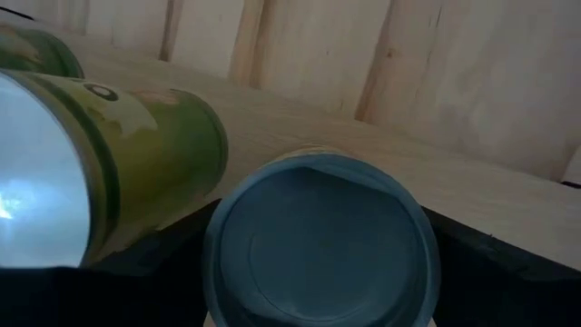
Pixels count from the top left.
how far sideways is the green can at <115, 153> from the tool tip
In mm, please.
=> Maybe 60 millimeters to the left.
